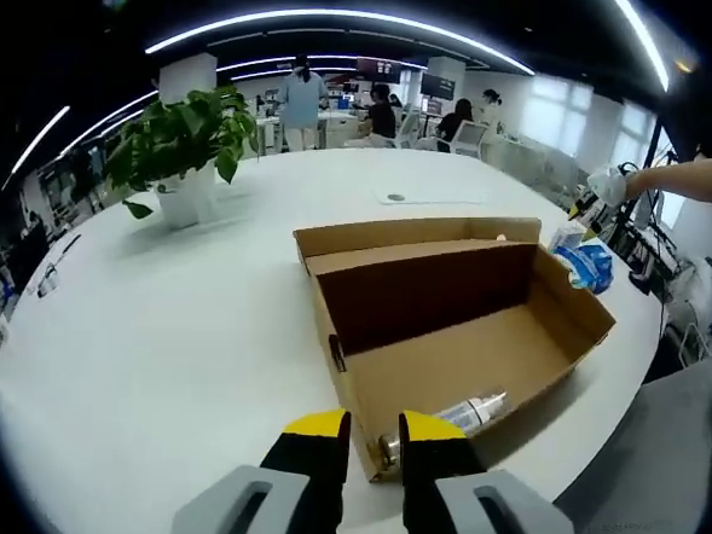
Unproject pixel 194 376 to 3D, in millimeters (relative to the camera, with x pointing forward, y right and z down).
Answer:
(213, -176, 109)

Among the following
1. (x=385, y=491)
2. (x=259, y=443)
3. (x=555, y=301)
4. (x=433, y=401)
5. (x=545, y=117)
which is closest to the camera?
(x=385, y=491)

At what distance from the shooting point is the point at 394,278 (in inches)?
9.12

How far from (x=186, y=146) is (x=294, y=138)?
97.69 inches

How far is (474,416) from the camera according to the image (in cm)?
16.2

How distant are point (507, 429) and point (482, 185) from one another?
30.25 inches

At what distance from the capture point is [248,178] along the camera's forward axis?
698mm

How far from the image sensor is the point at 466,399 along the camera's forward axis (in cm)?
20.1

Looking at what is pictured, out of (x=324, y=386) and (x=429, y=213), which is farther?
(x=429, y=213)

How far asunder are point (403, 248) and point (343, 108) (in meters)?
5.257

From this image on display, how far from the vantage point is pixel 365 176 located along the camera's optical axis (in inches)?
27.16

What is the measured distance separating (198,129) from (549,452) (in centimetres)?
63.3

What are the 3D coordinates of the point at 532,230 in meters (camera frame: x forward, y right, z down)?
(0.291, 0.243, -0.058)

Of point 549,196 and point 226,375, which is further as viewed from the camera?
point 549,196

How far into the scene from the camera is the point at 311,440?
0.238ft

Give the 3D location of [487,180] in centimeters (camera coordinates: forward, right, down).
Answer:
(80.9, 47.3, -33.1)

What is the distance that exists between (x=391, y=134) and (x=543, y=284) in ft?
8.622

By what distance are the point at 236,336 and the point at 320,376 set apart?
0.365 ft

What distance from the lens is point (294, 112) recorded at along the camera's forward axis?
2292 mm

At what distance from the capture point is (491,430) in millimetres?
175

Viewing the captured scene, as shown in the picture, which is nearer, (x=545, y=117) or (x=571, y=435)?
(x=571, y=435)

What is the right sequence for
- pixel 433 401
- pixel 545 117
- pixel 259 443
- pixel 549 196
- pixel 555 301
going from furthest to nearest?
pixel 545 117 → pixel 549 196 → pixel 555 301 → pixel 433 401 → pixel 259 443

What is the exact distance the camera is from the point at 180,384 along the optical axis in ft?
0.664
